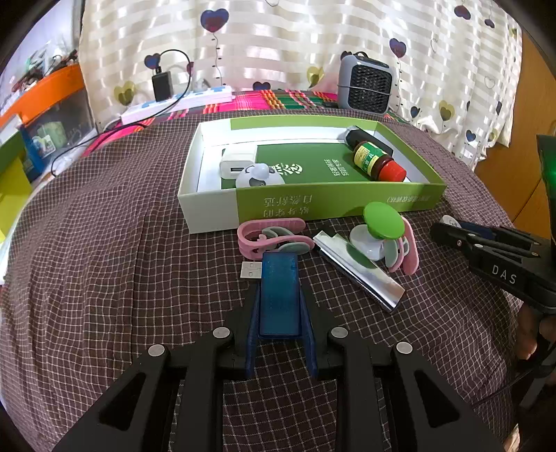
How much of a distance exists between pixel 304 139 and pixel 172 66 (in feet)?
1.380

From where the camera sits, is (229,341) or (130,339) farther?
(130,339)

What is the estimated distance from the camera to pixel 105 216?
0.159 metres

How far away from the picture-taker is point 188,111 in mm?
346

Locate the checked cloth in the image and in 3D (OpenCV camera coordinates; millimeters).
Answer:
(104, 278), at (-129, 32, 119)

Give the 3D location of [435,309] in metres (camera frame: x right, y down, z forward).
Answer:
(0.115, 0.053, 0.118)

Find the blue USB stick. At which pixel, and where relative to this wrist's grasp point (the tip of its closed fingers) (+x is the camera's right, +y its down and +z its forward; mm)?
[278,296], offset (1, -3, -19)

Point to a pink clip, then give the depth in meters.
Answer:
(268,236), 0.142 meters

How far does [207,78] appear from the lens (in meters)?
0.396

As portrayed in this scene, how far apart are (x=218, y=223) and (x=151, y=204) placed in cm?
7.9

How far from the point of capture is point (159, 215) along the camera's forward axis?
0.161 metres

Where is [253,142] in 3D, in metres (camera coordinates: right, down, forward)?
(-0.028, -0.114, 0.241)

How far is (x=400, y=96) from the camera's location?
45.4 cm

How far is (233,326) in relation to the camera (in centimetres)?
8.4

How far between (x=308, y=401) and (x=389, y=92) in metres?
0.491

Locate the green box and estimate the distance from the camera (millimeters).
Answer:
(341, 205), 154 millimeters

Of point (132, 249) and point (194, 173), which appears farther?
point (194, 173)

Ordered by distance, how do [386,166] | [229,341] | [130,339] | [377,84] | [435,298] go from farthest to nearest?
[377,84] → [386,166] → [435,298] → [130,339] → [229,341]

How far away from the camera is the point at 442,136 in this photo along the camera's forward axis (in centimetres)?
54.5

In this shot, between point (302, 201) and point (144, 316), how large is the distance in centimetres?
13.0

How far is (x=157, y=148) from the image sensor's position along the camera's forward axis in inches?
9.34
